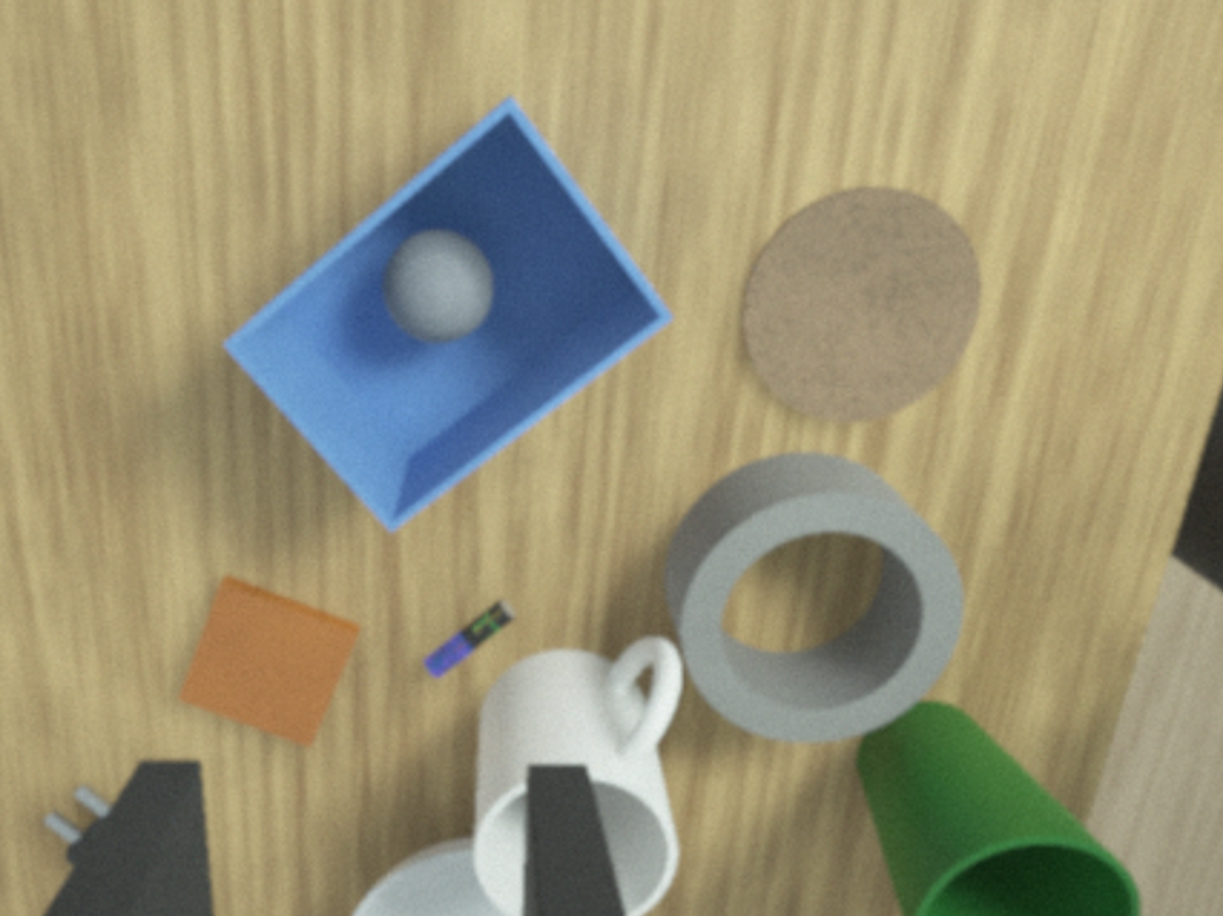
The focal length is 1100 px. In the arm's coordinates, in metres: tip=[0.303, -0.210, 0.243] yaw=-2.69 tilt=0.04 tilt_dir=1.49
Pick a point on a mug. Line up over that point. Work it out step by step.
Mug: at (581, 727)
Spot straight below the gripper: (465, 310)
Error right in the image ≈ 0.047 m
Error up in the image ≈ -0.154 m
Image right, in the arm's axes = (cos(yaw), sin(yaw)) = (cos(-2.69), sin(-2.69)) = (-0.900, -0.436)
Image up, in the arm's axes = (-sin(yaw), cos(yaw)) = (0.436, -0.900)
Move = error right · image right + error up · image up = 0.047 · (-0.900, -0.436) + (-0.154) · (0.436, -0.900) = (-0.109, 0.118) m
New position = tip + move = (0.303, -0.210) + (-0.109, 0.118) = (0.194, -0.092) m
Distance to move = √((-0.109)² + 0.118²) = 0.161 m
Lined up before moving (within 0.02 m)? 0.161 ≥ 0.02, so no
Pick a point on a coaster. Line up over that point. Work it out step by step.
Coaster: at (862, 302)
Spot straight below the gripper: (465, 310)
Error right in the image ≈ 0.148 m
Error up in the image ≈ -0.001 m
Image right, in the arm's axes = (cos(yaw), sin(yaw)) = (cos(-2.69), sin(-2.69)) = (-0.900, -0.436)
Image up, in the arm's axes = (-sin(yaw), cos(yaw)) = (0.436, -0.900)
Move = error right · image right + error up · image up = 0.148 · (-0.900, -0.436) + (-0.001) · (0.436, -0.900) = (-0.134, -0.064) m
New position = tip + move = (0.303, -0.210) + (-0.134, -0.064) = (0.169, -0.274) m
Distance to move = √((-0.134)² + (-0.064)²) = 0.148 m
Lined up before moving (within 0.02 m)? 0.148 ≥ 0.02, so no
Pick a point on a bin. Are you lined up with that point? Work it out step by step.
Bin: at (472, 386)
Spot straight below the gripper: (465, 310)
Error right in the image ≈ 0.002 m
Error up in the image ≈ -0.037 m
Image right, in the arm's axes = (cos(yaw), sin(yaw)) = (cos(-2.69), sin(-2.69)) = (-0.900, -0.436)
Image up, in the arm's axes = (-sin(yaw), cos(yaw)) = (0.436, -0.900)
Move = error right · image right + error up · image up = 0.002 · (-0.900, -0.436) + (-0.037) · (0.436, -0.900) = (-0.018, 0.032) m
New position = tip + move = (0.303, -0.210) + (-0.018, 0.032) = (0.285, -0.178) m
Distance to move = √((-0.018)² + 0.032²) = 0.037 m
Lined up (within 0.02 m)? 0.037 ≥ 0.02, so no
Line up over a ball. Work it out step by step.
Ball: at (437, 285)
Spot straight below the gripper: (465, 310)
Error right in the image ≈ -0.009 m
Error up in the image ≈ 0.009 m
Image right, in the arm's axes = (cos(yaw), sin(yaw)) = (cos(-2.69), sin(-2.69)) = (-0.900, -0.436)
Image up, in the arm's axes = (-sin(yaw), cos(yaw)) = (0.436, -0.900)
Move = error right · image right + error up · image up = -0.009 · (-0.900, -0.436) + 0.009 · (0.436, -0.900) = (0.012, -0.004) m
New position = tip + move = (0.303, -0.210) + (0.012, -0.004) = (0.315, -0.214) m
Distance to move = √(0.012² + (-0.004)²) = 0.013 m
Lined up before moving (within 0.02 m)? 0.013 < 0.02, so yes
